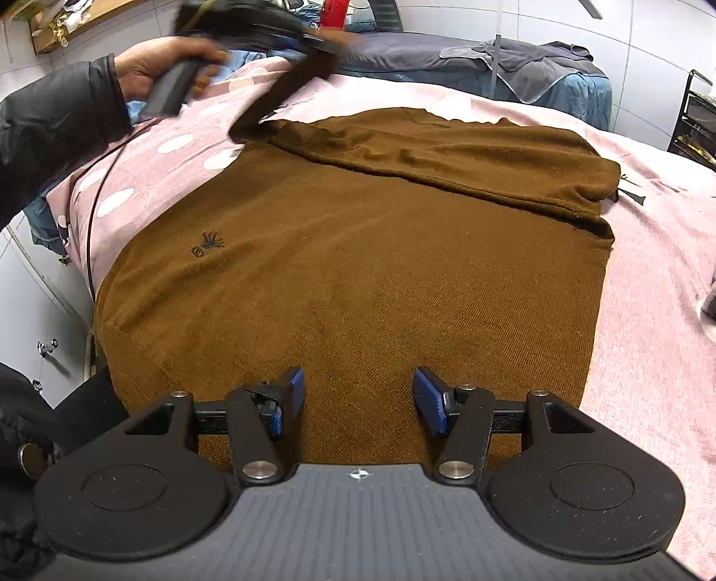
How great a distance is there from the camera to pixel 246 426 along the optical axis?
2.79 inches

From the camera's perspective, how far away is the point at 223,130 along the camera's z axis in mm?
507

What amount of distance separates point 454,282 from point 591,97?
103.2 cm

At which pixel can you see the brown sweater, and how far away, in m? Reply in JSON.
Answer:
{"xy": [358, 277], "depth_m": 0.205}

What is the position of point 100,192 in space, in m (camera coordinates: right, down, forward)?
(-0.428, -0.163, 0.407)

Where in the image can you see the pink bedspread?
[649,277]

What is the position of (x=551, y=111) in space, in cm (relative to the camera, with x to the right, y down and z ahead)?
(31.4, -29.6, 42.3)

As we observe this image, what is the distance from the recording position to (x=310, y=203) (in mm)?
287

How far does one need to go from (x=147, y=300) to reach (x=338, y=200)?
0.590 feet

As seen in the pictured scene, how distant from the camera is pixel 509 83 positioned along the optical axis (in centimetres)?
71.2

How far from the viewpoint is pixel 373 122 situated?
429mm

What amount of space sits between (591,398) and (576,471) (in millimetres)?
109

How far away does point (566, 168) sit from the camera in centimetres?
26.5

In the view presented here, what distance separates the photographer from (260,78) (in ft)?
2.405

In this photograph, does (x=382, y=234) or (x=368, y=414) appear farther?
(x=382, y=234)

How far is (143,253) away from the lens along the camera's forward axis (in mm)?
258

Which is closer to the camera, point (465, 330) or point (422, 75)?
point (465, 330)

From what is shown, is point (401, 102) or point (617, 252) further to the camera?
point (401, 102)

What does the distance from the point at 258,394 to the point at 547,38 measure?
1699mm
